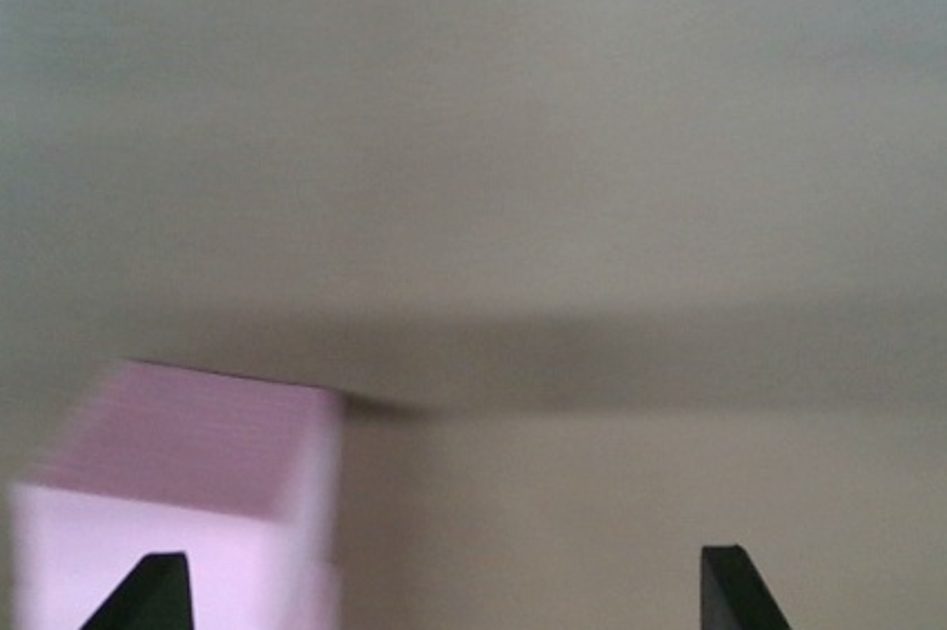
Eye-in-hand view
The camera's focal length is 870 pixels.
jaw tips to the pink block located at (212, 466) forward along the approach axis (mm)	47
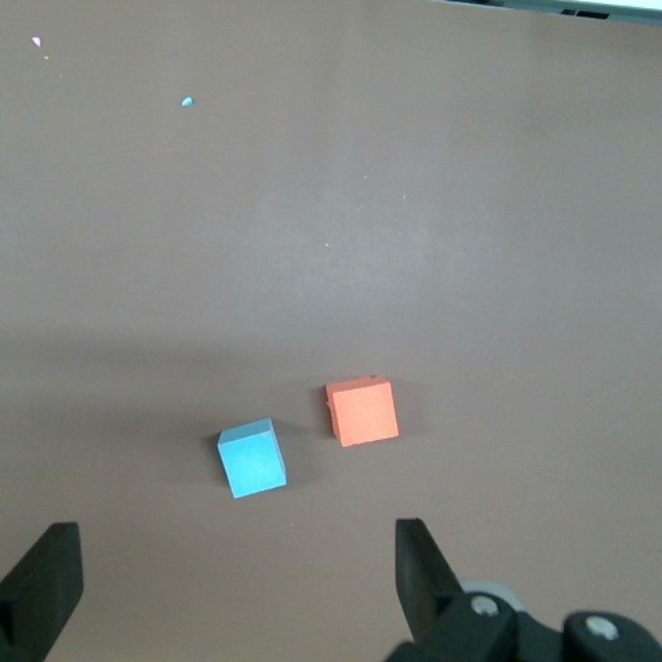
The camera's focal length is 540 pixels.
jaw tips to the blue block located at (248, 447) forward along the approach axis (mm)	388
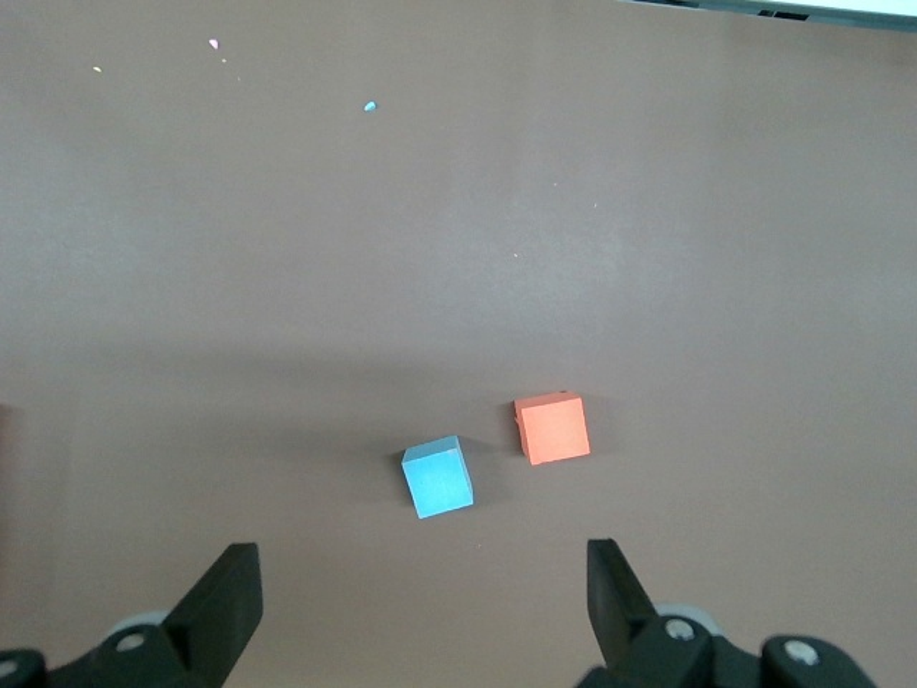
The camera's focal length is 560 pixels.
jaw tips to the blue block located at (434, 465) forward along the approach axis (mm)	388
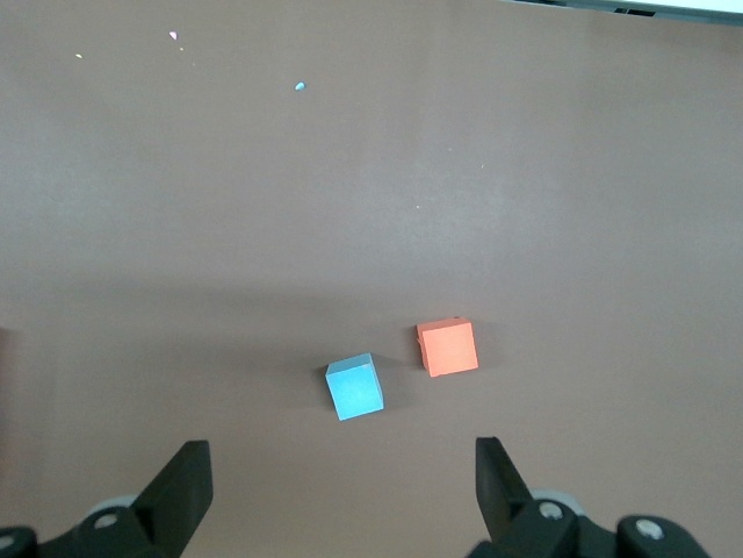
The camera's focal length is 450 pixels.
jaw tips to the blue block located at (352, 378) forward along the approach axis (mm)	388
